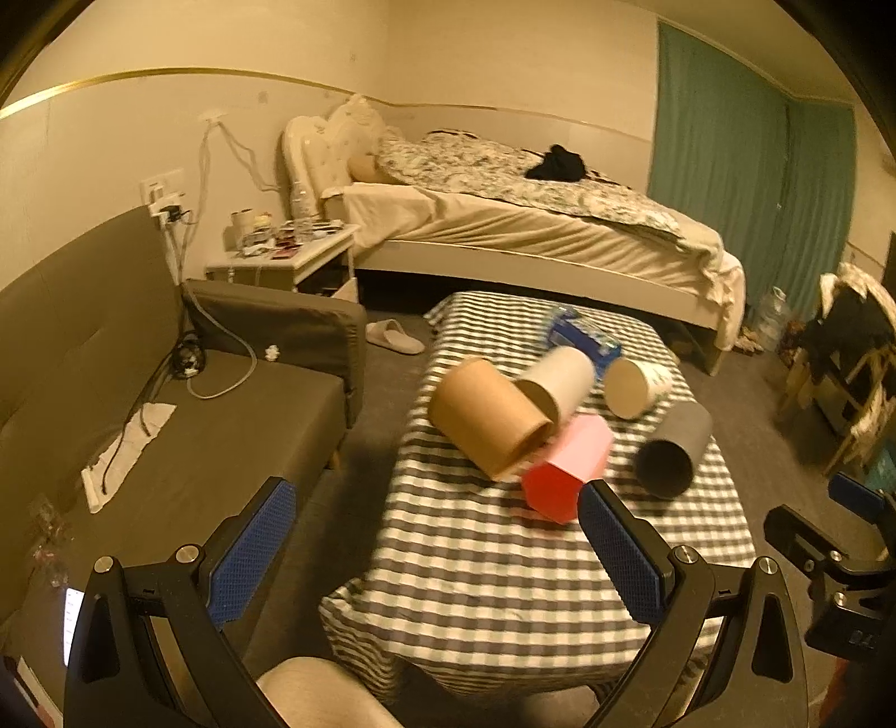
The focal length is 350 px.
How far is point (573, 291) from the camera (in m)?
1.275
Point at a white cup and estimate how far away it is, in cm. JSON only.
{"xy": [633, 385], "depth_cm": 35.1}
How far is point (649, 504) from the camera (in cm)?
28.0
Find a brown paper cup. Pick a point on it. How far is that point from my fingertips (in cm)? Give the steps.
Where the fingertips would meet: at (434, 473), depth ~ 13.1 cm
Brown paper cup: at (477, 407), depth ~ 28.4 cm
Ahead = object depth - fingertip depth = 28.4 - 13.1 = 15.3 cm
Right of the fingertips ~ 3.5 cm
Down from the fingertips ~ -1.5 cm
Distance = sqrt(ahead**2 + right**2 + down**2) = sqrt(15.3**2 + 3.5**2 + (-1.5)**2) = 15.8 cm
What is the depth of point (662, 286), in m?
1.165
